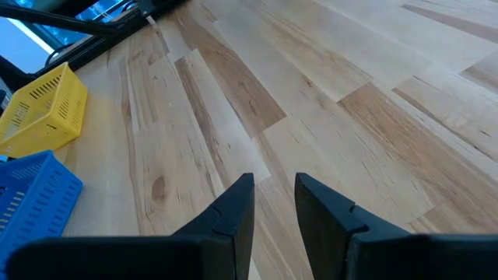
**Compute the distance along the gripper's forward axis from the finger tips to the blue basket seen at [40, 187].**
That'd be 13.1 centimeters.

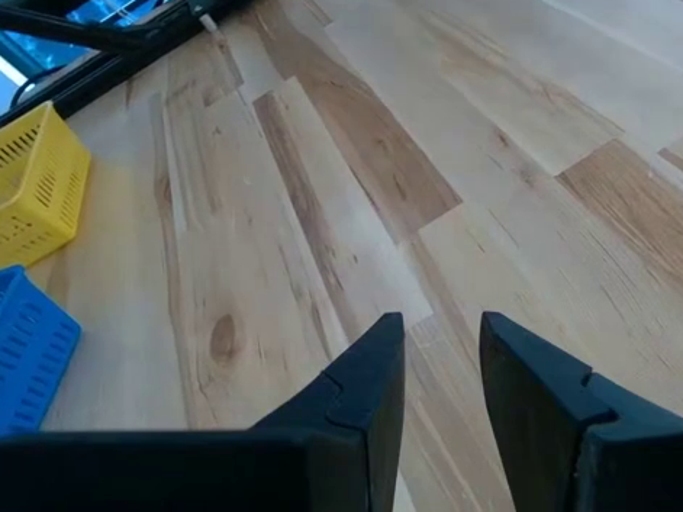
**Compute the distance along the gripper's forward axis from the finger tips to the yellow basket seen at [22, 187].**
That'd be 24.4 centimeters.

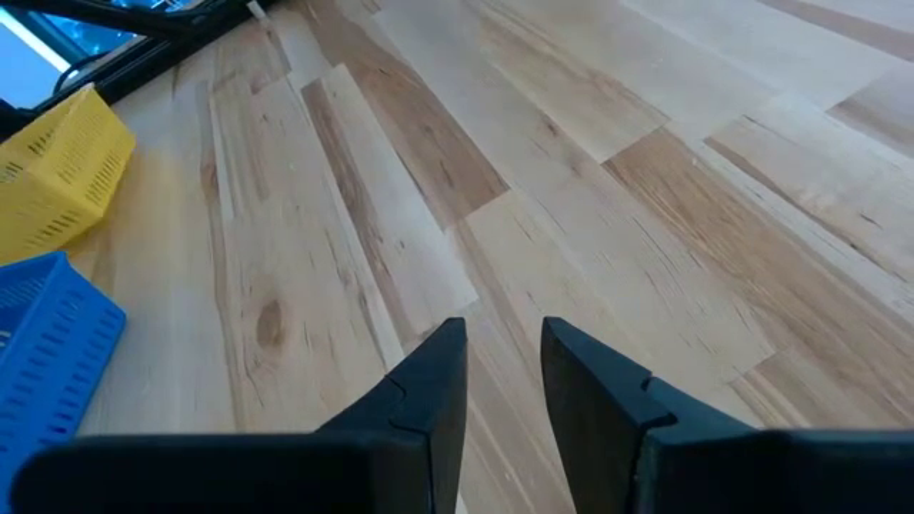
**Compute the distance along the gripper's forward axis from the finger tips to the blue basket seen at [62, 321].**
That'd be 13.8 centimeters.

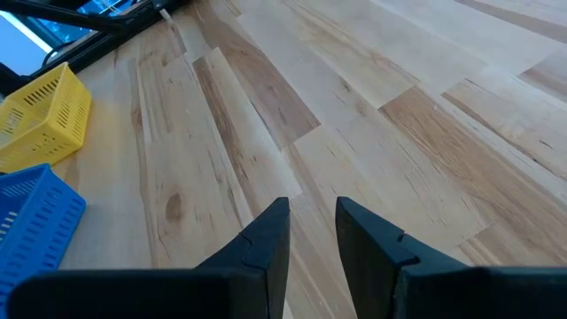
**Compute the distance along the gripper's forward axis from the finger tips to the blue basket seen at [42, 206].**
That'd be 13.4 centimeters.

